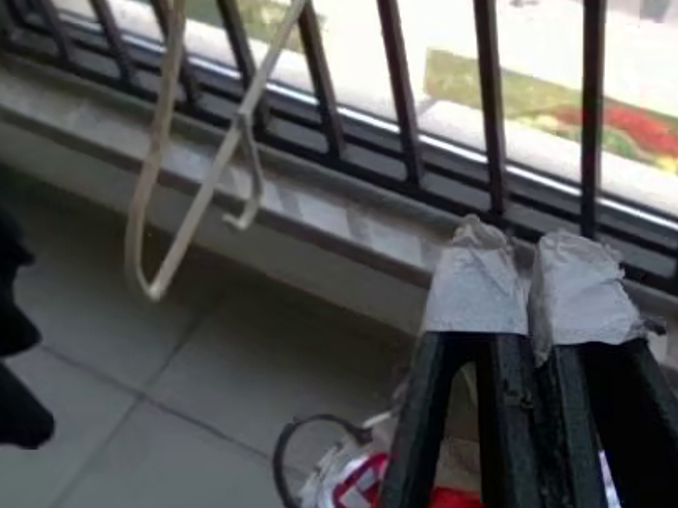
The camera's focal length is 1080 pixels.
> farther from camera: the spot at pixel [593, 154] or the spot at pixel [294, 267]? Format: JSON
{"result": "spot at pixel [294, 267]"}
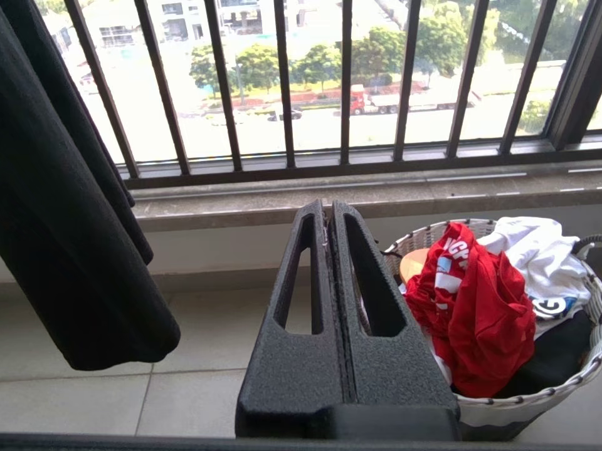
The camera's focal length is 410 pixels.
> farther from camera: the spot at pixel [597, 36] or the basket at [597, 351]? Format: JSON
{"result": "spot at pixel [597, 36]"}
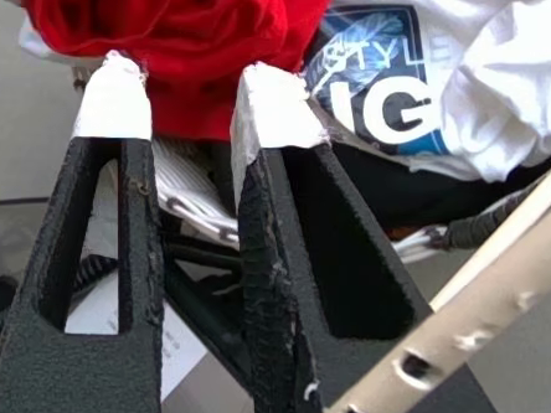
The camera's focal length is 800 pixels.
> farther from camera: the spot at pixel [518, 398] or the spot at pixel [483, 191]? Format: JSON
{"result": "spot at pixel [518, 398]"}
